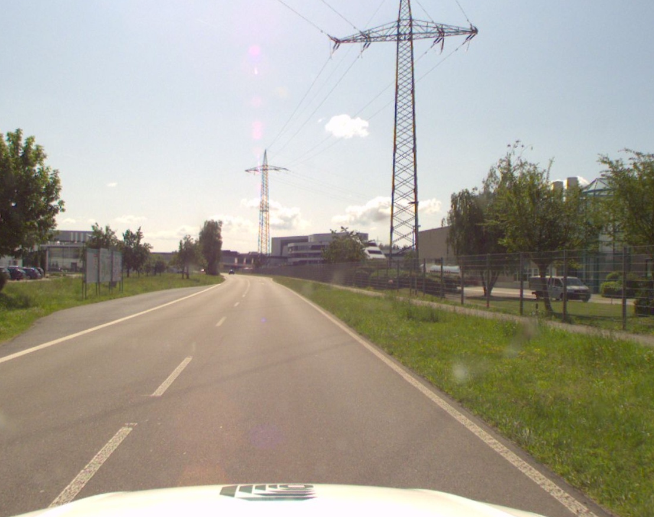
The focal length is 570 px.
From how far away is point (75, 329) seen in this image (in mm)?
14485

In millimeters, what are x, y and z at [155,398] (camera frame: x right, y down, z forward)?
(-2088, 1648, 6598)

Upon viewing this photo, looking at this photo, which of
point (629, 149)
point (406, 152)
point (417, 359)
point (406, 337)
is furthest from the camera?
point (406, 152)

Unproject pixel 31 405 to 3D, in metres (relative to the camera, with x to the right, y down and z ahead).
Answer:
(-3.36, 1.64, 6.08)

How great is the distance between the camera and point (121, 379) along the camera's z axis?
25.4ft

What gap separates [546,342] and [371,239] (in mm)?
56062

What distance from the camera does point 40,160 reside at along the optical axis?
77.3 feet

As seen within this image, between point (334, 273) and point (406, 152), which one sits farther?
point (406, 152)

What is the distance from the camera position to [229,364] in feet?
29.9

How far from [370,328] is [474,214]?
3487cm

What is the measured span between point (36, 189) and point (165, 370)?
17.6 meters

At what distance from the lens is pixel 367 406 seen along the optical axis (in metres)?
6.49

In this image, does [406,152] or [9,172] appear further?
[406,152]

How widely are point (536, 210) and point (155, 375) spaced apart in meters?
16.7

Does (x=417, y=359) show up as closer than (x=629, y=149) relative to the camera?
Yes

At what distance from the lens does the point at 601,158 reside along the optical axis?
1706 cm

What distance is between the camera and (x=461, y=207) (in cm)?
4720

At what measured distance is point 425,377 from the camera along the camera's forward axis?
26.8 feet

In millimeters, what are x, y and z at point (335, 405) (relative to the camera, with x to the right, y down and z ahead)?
(45, 1634, 6454)

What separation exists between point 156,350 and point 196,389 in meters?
3.95

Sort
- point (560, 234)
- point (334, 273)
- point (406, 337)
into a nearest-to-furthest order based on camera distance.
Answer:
1. point (406, 337)
2. point (560, 234)
3. point (334, 273)

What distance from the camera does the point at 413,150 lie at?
66.9 m

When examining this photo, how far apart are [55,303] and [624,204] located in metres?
21.3
